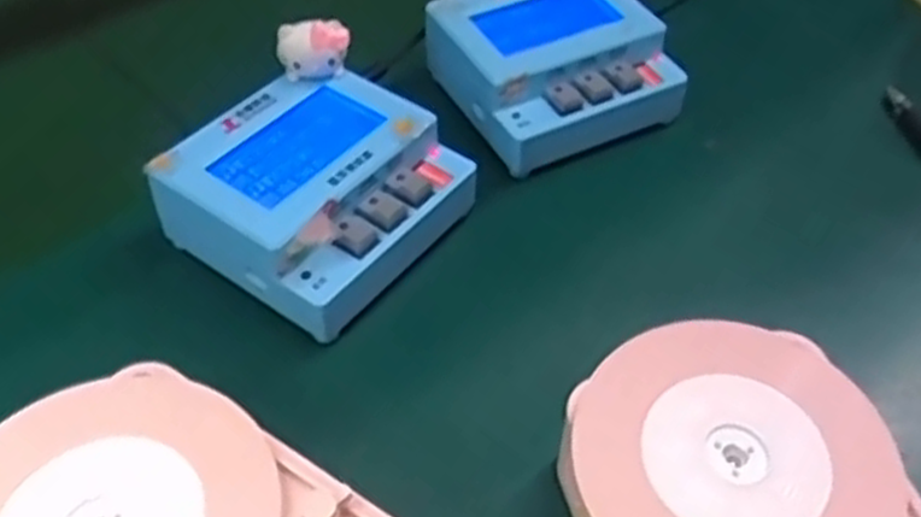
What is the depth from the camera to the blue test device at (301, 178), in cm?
39.8
